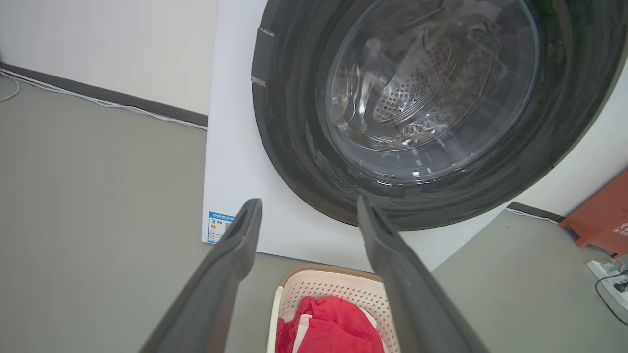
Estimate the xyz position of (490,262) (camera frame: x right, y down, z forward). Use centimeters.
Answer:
(62.0, 32.3, 81.7)

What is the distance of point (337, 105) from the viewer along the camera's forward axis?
384 mm

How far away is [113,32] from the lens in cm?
85.3

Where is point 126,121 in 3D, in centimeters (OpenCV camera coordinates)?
(-70.0, -18.1, 90.7)

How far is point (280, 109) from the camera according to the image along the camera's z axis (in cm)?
34.7

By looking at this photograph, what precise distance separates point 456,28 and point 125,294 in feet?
2.419

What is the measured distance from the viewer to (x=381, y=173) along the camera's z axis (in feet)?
1.450

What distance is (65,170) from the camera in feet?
2.173

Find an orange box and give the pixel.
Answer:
(604, 218)

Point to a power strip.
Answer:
(601, 272)

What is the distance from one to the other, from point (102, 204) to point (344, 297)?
2.118ft

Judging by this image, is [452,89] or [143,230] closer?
[452,89]

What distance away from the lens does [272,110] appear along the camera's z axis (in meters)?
0.343

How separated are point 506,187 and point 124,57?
125.5 cm

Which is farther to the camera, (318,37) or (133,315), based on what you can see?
(133,315)

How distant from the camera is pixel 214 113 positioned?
377 millimetres

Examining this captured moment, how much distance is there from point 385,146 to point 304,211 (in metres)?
0.208

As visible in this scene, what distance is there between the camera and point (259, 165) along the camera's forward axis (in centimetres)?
43.6

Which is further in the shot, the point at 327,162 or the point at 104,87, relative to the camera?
the point at 104,87
